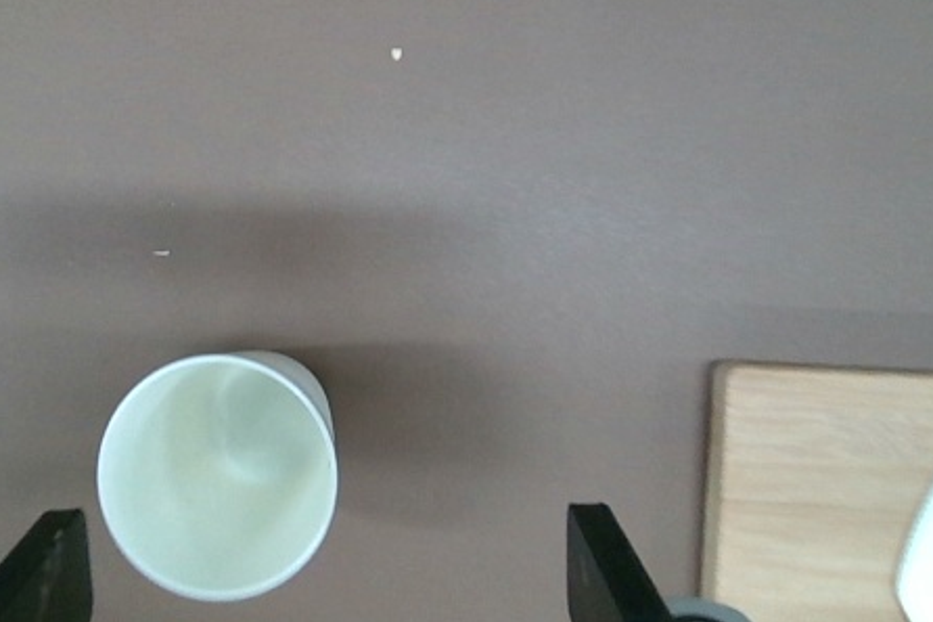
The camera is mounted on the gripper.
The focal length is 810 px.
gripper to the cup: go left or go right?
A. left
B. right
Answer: A
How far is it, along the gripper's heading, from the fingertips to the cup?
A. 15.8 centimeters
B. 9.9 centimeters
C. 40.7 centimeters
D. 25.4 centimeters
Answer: A
